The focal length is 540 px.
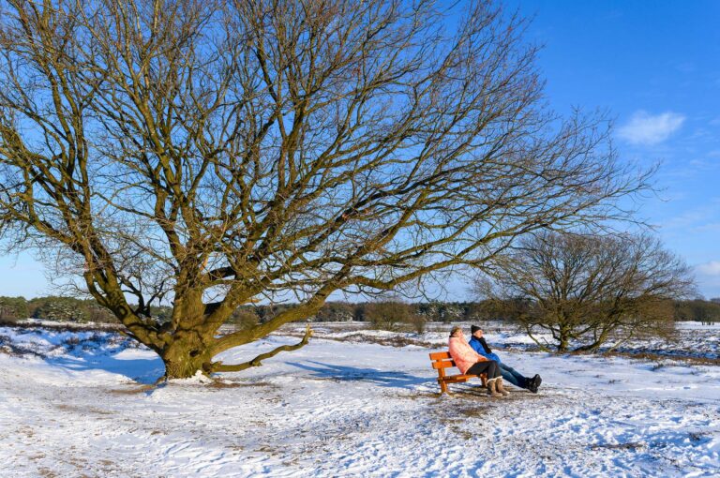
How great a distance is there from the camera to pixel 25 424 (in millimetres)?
7129

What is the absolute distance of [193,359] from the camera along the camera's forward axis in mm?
11969

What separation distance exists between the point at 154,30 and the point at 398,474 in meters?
8.85

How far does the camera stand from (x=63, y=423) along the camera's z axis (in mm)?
7395

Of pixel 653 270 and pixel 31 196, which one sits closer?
pixel 31 196

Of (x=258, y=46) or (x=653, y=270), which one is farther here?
(x=653, y=270)

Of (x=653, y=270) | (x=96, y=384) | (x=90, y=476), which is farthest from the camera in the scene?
(x=653, y=270)

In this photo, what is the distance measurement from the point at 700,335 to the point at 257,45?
43.0 metres

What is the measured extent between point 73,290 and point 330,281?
547cm

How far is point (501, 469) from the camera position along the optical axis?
517 centimetres

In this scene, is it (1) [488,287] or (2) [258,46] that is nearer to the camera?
(2) [258,46]

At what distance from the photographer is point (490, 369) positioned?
9023 millimetres

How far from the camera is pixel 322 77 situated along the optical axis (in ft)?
33.0

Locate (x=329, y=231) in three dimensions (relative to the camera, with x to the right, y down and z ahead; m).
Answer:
(-0.54, -0.14, 9.61)

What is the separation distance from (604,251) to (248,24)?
19.6 m

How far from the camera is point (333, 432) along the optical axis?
6984 millimetres

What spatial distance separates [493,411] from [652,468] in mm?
2863

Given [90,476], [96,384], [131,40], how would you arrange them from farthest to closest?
[96,384] > [131,40] > [90,476]

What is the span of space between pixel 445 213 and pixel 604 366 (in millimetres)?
6800

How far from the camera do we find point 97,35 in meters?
9.64

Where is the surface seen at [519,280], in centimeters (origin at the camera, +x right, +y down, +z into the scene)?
(337, 88, 1141)

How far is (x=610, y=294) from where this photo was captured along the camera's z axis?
985 inches

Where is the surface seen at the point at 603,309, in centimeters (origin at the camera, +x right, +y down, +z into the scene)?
(1103, 321, 2453)
